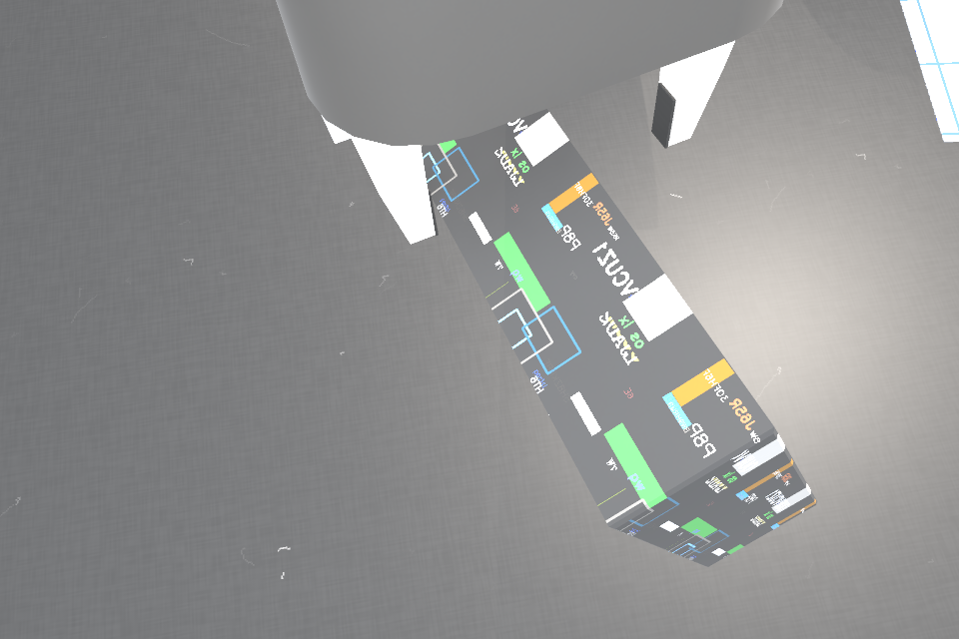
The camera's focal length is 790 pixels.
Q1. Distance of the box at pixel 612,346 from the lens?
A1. Maybe 0.164 m.

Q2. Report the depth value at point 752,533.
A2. Estimated at 0.213 m.

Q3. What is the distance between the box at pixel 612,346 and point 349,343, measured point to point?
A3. They're about 0.259 m apart.

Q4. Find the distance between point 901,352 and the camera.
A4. Looks like 0.401 m.

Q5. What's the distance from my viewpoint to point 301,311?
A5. Depth: 0.412 m.

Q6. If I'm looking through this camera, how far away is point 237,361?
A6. The depth is 0.402 m.

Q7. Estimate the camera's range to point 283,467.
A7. 0.381 m from the camera.

